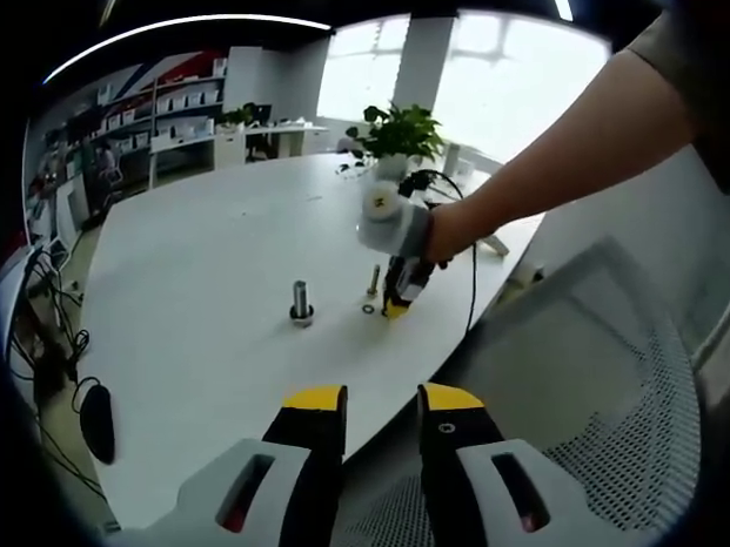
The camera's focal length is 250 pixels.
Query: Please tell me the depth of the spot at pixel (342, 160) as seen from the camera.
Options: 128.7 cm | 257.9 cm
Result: 128.7 cm
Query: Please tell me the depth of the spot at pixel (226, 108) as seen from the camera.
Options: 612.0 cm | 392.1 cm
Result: 392.1 cm
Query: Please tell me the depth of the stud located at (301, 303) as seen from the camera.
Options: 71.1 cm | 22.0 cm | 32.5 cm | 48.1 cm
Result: 32.5 cm
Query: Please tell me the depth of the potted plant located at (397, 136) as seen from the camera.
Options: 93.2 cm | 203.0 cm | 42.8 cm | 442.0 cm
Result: 93.2 cm
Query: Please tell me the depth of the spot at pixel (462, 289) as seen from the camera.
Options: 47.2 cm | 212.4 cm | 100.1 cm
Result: 47.2 cm
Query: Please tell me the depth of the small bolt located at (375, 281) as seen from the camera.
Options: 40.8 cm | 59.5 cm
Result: 40.8 cm
